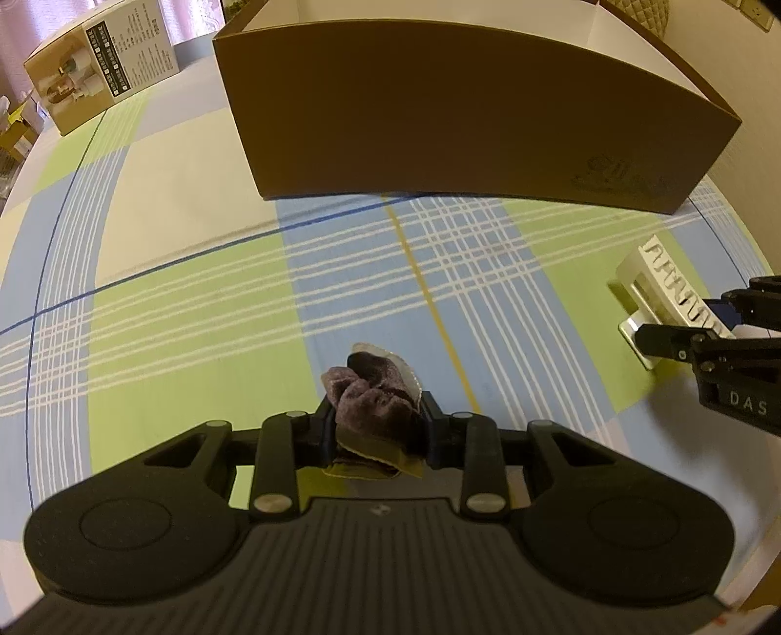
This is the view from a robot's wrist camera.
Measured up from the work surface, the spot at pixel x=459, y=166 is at 26 mm.
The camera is 176 mm above the work surface.
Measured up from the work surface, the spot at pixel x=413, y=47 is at 106 mm.
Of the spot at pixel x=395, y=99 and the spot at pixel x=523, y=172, the spot at pixel x=523, y=172 is lower.
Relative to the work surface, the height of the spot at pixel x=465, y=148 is 42 mm.
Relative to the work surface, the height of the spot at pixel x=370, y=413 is 59 mm.
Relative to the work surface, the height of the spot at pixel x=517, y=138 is 52 mm.
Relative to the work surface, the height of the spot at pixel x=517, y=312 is 0 mm.
